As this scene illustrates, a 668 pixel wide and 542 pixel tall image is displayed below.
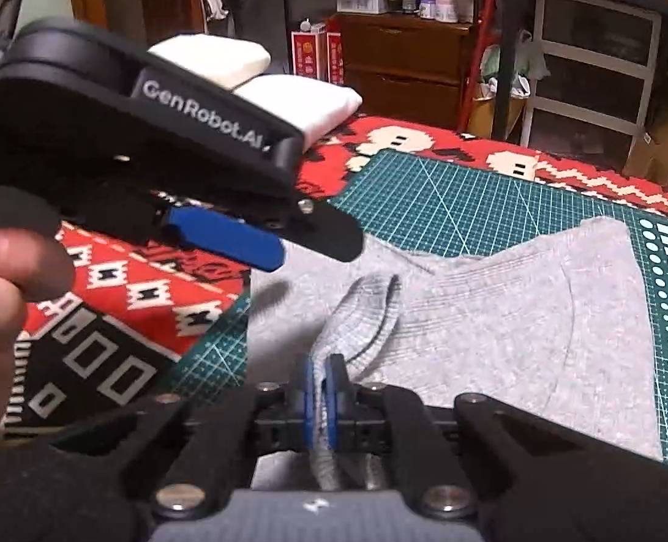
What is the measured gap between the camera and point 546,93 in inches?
56.96

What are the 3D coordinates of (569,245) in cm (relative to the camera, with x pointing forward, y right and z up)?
(27.8, 15.9, 1.6)

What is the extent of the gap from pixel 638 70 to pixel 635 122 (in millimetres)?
191

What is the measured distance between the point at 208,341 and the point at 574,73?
63.99 inches

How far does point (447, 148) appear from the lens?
0.461 meters

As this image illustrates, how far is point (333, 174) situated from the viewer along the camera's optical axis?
1.346 feet

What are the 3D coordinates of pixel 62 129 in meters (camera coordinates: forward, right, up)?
(0.089, -0.063, 0.033)

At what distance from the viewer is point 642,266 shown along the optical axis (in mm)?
293

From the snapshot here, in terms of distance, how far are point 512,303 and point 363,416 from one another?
0.593ft

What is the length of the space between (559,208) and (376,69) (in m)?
1.365

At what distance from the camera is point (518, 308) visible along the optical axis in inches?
9.52

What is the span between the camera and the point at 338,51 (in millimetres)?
1681

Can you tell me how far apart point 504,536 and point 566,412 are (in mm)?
172

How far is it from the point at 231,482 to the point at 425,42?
157.3cm

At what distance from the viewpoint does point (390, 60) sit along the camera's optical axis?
1.487m

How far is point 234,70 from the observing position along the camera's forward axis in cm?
49.0

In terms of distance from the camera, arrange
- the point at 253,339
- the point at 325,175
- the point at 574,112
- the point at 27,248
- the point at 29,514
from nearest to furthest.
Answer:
the point at 29,514 → the point at 27,248 → the point at 253,339 → the point at 325,175 → the point at 574,112

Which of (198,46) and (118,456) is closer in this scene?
(118,456)

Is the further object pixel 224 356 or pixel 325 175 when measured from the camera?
pixel 325 175

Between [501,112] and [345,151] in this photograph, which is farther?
[501,112]

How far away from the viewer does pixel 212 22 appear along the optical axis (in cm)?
165.2

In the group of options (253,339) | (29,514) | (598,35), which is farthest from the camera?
(598,35)

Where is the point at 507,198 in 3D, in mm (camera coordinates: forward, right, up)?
(371, 151, 62)
